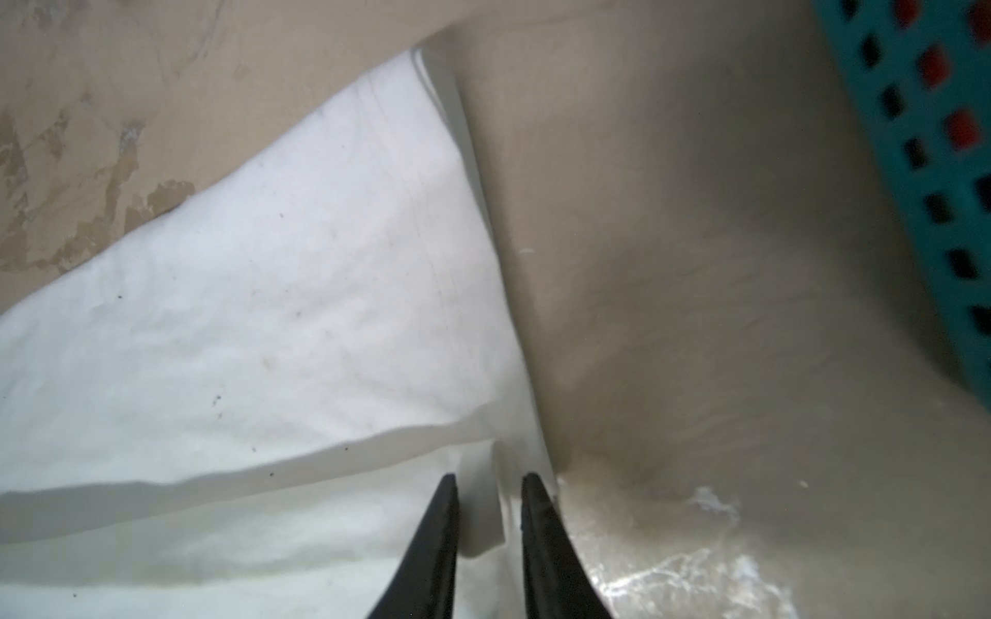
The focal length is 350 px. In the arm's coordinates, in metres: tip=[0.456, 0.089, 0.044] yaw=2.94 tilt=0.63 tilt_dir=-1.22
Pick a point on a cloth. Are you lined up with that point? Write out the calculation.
Cloth: at (252, 379)
Going straight down, the gripper lands at: (509, 473)
Offset right in the image ~ -0.110 m
Offset up in the image ~ 0.025 m
Image right, in the arm's axes = (cos(yaw), sin(yaw)) = (cos(2.94), sin(2.94)) = (-0.980, 0.200)
Image up, in the arm's axes = (-sin(yaw), cos(yaw)) = (-0.200, -0.980)
Move = offset right * image right + offset up * image up = -0.110 * (-0.980, 0.200) + 0.025 * (-0.200, -0.980) = (0.103, -0.046) m
Target = tip + move = (0.456, 0.089) + (0.103, -0.046) = (0.559, 0.043) m
Distance to move = sqrt(0.103**2 + (-0.046)**2) = 0.113 m
Lined up (within 0.02 m)? 0.113 >= 0.02, so no
